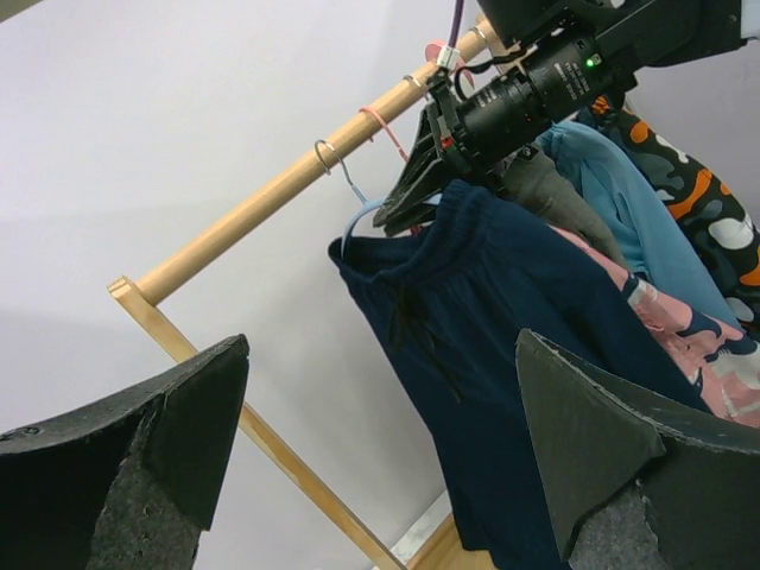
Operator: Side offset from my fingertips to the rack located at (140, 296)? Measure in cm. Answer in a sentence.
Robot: Compared with the fingertips, the rack sits off to the side by 21.4 cm left.
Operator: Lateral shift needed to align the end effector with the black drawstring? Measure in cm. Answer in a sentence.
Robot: Compared with the fingertips, the black drawstring sits off to the side by 2.5 cm right.
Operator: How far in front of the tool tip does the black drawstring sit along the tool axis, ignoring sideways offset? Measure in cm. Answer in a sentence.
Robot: The black drawstring lies ahead of the gripper tips, along the gripper axis, by 19.9 cm.
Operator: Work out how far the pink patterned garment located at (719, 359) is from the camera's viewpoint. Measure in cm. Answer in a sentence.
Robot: Along the camera's viewing axis, the pink patterned garment is 40.7 cm out.
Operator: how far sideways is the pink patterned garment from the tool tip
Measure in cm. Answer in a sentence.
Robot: Compared with the fingertips, the pink patterned garment sits off to the side by 29.5 cm right.
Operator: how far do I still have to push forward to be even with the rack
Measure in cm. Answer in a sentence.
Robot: The along-axis distance from the fingertips to the rack works out to 17.2 cm.
